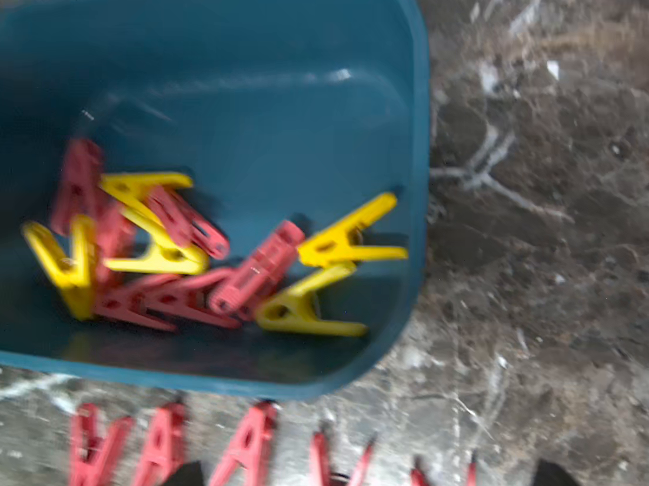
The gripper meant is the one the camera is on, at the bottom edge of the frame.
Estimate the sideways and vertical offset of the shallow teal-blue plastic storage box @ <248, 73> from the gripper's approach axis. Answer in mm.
You'd move 70 millimetres left and 72 millimetres up.
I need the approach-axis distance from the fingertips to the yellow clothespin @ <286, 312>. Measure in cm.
Looks like 11.0 centimetres.
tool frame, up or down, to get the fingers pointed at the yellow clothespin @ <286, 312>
You'd move down.
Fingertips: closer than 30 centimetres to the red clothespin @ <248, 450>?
Yes
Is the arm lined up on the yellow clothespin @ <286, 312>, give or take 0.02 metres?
No
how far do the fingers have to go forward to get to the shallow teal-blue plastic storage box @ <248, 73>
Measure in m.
Around 0.185 metres to go.
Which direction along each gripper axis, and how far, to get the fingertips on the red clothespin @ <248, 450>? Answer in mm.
The gripper should go 61 millimetres left, 87 millimetres down and 76 millimetres forward.
